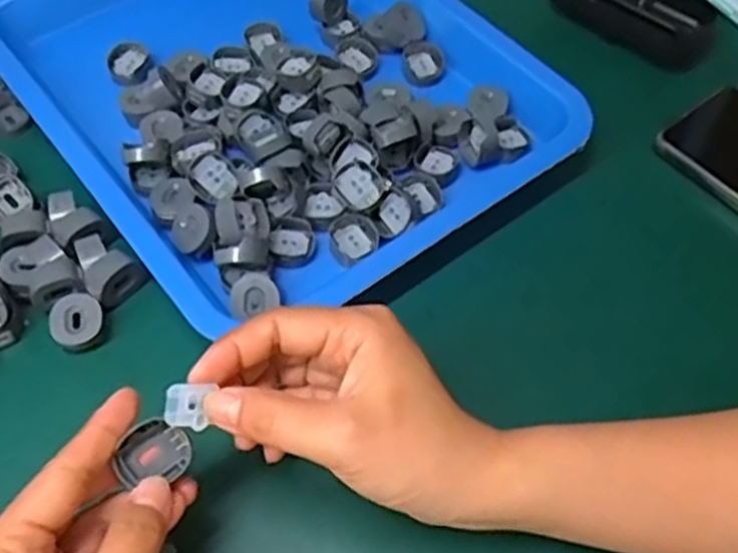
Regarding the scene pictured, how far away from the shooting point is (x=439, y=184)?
1.448 ft

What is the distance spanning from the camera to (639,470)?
29.4cm

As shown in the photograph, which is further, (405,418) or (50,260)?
(50,260)

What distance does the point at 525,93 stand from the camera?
0.466 m

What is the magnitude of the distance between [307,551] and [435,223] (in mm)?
182

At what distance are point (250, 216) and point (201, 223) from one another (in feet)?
0.095

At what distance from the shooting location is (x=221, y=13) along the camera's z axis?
0.543 meters

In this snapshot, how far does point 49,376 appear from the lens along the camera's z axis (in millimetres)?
384

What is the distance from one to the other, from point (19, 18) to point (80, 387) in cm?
25.9

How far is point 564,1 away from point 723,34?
0.361 ft

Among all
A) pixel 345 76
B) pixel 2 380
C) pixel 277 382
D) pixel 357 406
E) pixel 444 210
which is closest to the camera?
pixel 357 406

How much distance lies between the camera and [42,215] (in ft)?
1.346

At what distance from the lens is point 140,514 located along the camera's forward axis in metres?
0.270

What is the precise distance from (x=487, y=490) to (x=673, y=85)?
0.326m

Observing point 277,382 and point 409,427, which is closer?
point 409,427

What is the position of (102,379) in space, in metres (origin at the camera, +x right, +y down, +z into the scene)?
(-0.134, 0.052, 0.387)

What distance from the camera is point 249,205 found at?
0.403 meters

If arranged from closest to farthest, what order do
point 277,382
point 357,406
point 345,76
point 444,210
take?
point 357,406
point 277,382
point 444,210
point 345,76

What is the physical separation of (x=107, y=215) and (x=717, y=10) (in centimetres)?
42.7

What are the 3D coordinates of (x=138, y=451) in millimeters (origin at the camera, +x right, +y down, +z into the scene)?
(-90, 68, 299)

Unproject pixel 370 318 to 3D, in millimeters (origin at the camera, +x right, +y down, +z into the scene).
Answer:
(1, 16, 298)

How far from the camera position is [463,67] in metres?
0.495
